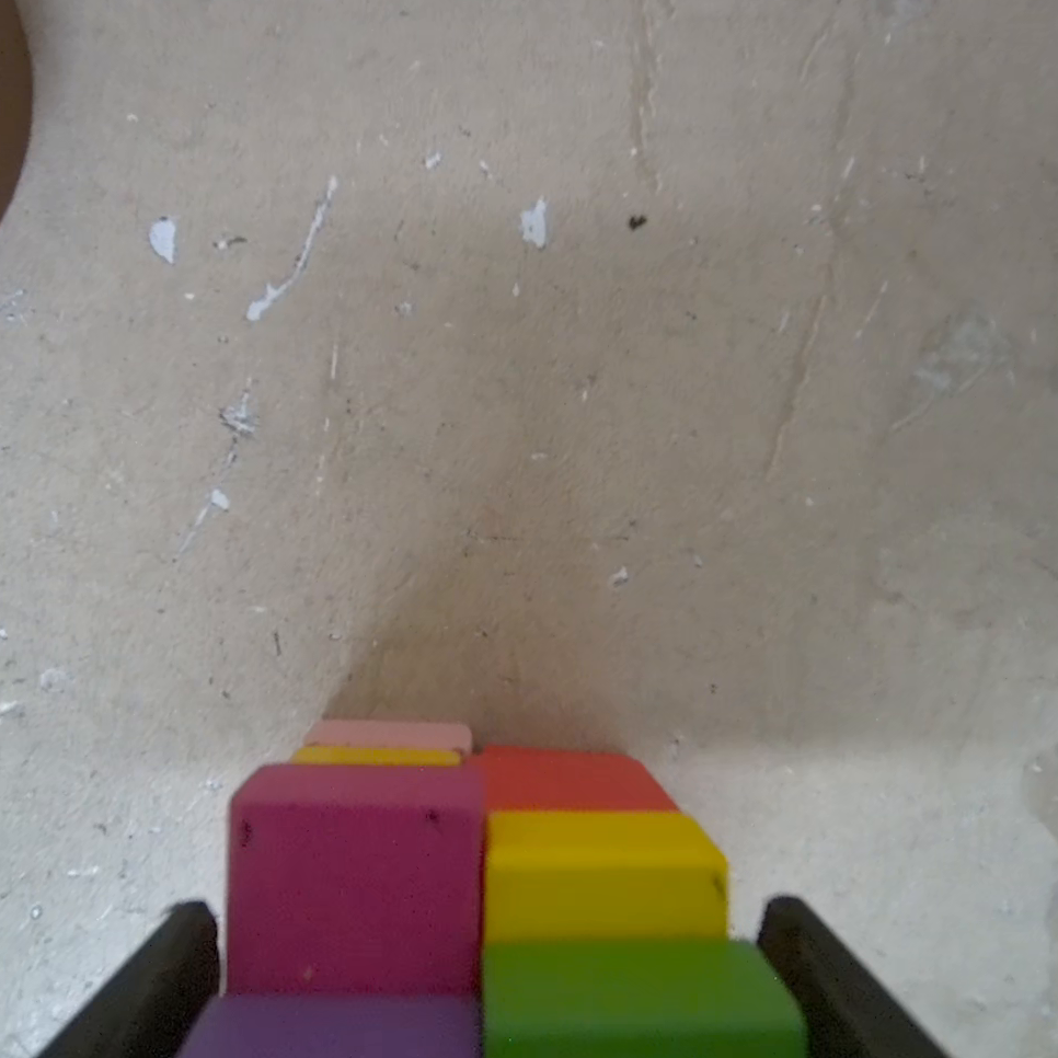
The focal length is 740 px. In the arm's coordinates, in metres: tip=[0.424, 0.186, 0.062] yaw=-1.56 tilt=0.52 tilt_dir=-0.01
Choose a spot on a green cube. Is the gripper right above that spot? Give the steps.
Green cube: at (644, 1037)
Where the gripper would land: (477, 948)
Gap right in the picture ~ 0.015 m
Gap up in the picture ~ 0.005 m (measured parallel to the ground, though from here the point appears below the landing spot)
Picture right, in the arm's axes = (cos(yaw), sin(yaw)) = (cos(-1.56), sin(-1.56)) = (0.011, -1.000)
Picture up, in the arm's axes = (-sin(yaw), cos(yaw)) = (1.000, 0.011)
Move = gap right * picture right + gap up * picture up = 0.015 * (0.011, -1.000) + 0.005 * (1.000, 0.011) = (0.005, -0.015) m
New position = tip + move = (0.424, 0.186) + (0.005, -0.015) = (0.429, 0.171) m
Distance to move = sqrt(0.005**2 + (-0.015)**2) = 0.016 m
Lined up (within 0.02 m)? 0.016 < 0.02, so yes
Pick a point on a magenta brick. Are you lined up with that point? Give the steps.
Magenta brick: at (352, 887)
Where the gripper would land: (477, 948)
Gap right in the picture ~ -0.014 m
Gap up in the picture ~ 0.012 m
Picture right, in the arm's axes = (cos(yaw), sin(yaw)) = (cos(-1.56), sin(-1.56)) = (0.011, -1.000)
Picture up, in the arm's axes = (-sin(yaw), cos(yaw)) = (1.000, 0.011)
Move = gap right * picture right + gap up * picture up = -0.014 * (0.011, -1.000) + 0.012 * (1.000, 0.011) = (0.012, 0.014) m
New position = tip + move = (0.424, 0.186) + (0.012, 0.014) = (0.436, 0.200) m
Distance to move = sqrt(0.012**2 + 0.014**2) = 0.018 m
Lined up (within 0.02 m)? 0.018 < 0.02, so yes
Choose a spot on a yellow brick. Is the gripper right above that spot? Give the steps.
Yellow brick: at (586, 873)
Where the gripper would land: (477, 948)
Gap right in the picture ~ 0.012 m
Gap up in the picture ~ 0.013 m
Picture right, in the arm's axes = (cos(yaw), sin(yaw)) = (cos(-1.56), sin(-1.56)) = (0.011, -1.000)
Picture up, in the arm's axes = (-sin(yaw), cos(yaw)) = (1.000, 0.011)
Move = gap right * picture right + gap up * picture up = 0.012 * (0.011, -1.000) + 0.013 * (1.000, 0.011) = (0.013, -0.012) m
New position = tip + move = (0.424, 0.186) + (0.013, -0.012) = (0.437, 0.174) m
Distance to move = sqrt(0.013**2 + (-0.012)**2) = 0.018 m
Lined up (within 0.02 m)? 0.018 < 0.02, so yes
